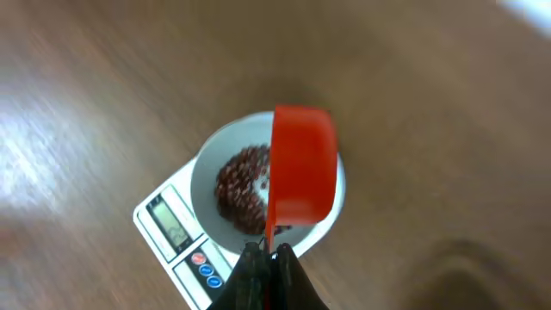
I'm checking: pixel (526, 283) further than 10 cm from the camera? Reply YES or NO.
=> YES
From this vantage point, how far off is pixel (52, 114) in centimeters?
=> 36.6
Work out how far pixel (23, 86) is from pixel (52, 114). Use centimeters.
=> 6.5
Pixel (112, 39) from pixel (385, 89), distance in centimeters?
=> 36.9
Please determine how far apart pixel (526, 283) and pixel (24, 50) are. Use centimeters.
=> 67.7
